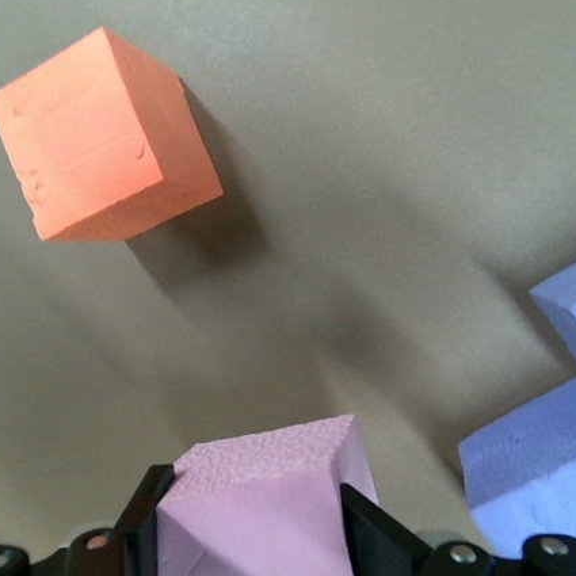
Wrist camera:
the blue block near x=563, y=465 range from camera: 161 millimetres
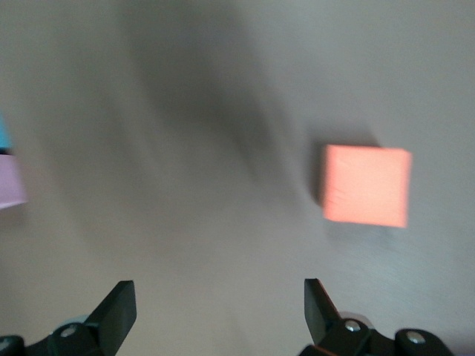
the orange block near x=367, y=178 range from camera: 237 millimetres
